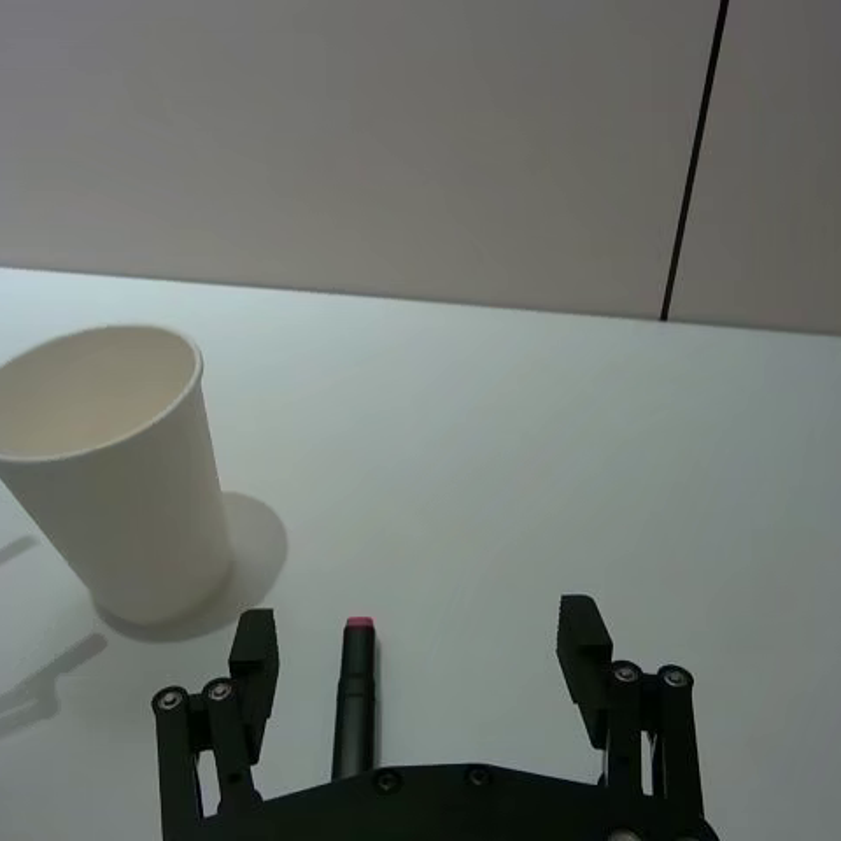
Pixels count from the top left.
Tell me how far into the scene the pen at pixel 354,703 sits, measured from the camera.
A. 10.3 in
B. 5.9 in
A
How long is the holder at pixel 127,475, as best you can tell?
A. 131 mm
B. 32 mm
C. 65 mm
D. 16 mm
A
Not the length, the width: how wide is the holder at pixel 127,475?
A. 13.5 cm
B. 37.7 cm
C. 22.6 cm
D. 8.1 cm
D
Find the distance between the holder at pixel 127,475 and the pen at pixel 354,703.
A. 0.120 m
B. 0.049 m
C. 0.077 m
A
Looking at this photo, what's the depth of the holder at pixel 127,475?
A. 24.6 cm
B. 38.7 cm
A
